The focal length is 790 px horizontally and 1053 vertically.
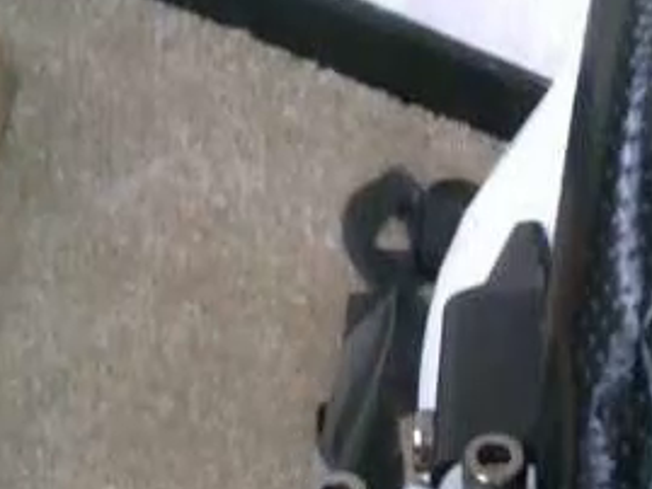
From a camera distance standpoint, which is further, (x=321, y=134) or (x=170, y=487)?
(x=321, y=134)

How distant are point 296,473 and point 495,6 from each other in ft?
0.769

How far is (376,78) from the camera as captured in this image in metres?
0.521

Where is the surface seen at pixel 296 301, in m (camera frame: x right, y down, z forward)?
(-0.014, 0.025, 0.466)

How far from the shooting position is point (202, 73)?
0.502m

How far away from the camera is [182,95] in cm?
49.4

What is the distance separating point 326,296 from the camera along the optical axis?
1.550 ft

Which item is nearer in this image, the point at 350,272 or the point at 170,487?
the point at 170,487

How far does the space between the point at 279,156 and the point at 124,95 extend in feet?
0.298

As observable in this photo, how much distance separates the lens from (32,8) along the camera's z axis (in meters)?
0.490

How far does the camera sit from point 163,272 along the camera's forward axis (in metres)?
0.455

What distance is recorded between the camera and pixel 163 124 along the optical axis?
0.485 metres

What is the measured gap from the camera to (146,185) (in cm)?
47.0

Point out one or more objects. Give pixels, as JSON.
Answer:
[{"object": "bag", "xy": [650, 294]}]

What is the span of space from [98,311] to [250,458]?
0.098 meters

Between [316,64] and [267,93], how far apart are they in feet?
0.122

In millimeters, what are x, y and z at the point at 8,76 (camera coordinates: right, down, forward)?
(-169, -69, 472)
